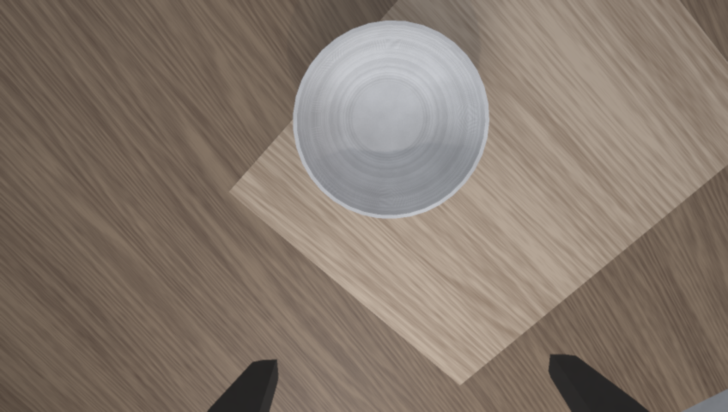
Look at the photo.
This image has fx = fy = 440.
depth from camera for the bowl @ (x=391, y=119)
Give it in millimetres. It's about 394mm away.
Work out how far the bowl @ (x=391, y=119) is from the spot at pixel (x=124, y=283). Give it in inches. About 12.3in.
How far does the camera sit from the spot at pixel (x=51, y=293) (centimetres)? Maybe 45.1cm.
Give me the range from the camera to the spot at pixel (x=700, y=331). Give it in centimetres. Estimated at 46.4cm.
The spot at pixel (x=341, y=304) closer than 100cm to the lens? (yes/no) yes
